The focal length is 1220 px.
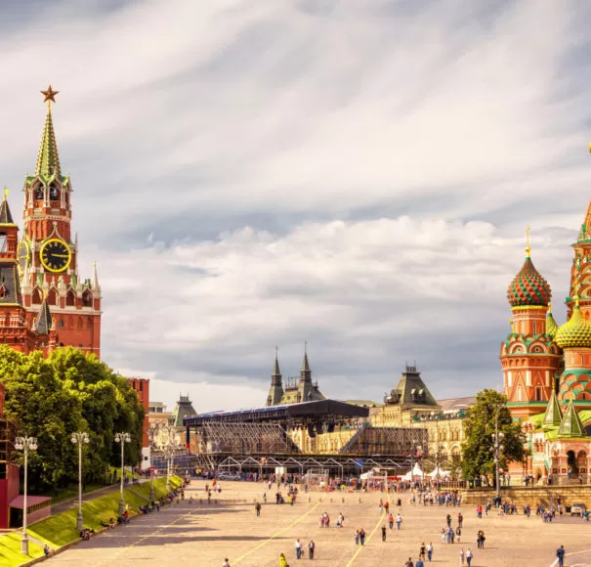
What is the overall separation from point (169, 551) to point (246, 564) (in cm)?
860

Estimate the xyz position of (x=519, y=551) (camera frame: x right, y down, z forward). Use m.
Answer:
(14.34, 17.19, 78.50)

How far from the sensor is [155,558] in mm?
74000

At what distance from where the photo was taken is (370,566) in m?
70.5

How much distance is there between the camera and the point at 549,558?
74.6m

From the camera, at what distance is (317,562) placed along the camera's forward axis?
72625mm

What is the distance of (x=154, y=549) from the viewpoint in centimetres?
7931

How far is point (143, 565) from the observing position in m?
70.1

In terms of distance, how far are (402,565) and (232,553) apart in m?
12.1

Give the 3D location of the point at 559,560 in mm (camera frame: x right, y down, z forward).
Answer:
(15173, 15931, 70438)

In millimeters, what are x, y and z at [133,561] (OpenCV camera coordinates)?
(-9535, 16342, 72000)

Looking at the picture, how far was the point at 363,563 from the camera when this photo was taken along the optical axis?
72.2 metres

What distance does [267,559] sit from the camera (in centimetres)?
7338

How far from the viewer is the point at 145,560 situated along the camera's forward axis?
72.7 meters

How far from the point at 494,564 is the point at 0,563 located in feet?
93.9

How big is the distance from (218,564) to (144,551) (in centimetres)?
885

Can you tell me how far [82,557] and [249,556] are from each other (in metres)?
10.3

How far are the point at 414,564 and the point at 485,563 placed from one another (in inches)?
187
